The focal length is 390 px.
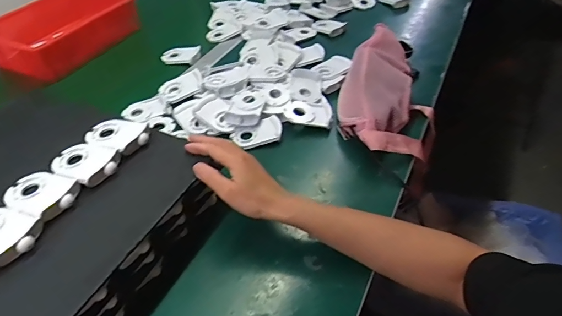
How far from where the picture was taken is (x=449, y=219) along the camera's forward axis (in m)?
1.170

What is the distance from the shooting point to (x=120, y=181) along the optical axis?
1.609ft

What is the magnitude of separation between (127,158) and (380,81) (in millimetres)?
405

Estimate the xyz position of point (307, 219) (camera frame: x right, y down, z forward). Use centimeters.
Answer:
(3.0, 7.2, 45.4)

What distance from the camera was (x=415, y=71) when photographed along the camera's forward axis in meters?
0.756

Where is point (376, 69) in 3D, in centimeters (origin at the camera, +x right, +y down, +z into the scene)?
(15.8, -14.8, 65.5)

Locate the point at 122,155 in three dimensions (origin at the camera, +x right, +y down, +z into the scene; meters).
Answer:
(-0.204, -0.003, 0.506)

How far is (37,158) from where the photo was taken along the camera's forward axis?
50.6 centimetres

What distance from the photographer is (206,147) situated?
19.72 inches

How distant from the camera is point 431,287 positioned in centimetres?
42.5

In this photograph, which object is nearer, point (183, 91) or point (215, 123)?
point (215, 123)

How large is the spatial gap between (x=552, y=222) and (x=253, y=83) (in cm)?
86.7

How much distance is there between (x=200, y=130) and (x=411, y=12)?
0.610 meters

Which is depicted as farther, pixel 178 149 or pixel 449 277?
pixel 178 149

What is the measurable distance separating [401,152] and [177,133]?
368mm

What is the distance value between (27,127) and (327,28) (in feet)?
2.093

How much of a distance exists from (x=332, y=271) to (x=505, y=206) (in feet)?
2.732

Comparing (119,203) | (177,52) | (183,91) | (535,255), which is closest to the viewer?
(119,203)

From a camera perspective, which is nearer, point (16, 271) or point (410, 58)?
point (16, 271)

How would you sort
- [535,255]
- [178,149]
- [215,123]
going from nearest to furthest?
[178,149]
[215,123]
[535,255]

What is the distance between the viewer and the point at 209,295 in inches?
18.18

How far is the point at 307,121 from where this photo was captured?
66.1cm

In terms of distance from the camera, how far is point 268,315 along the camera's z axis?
43.7cm
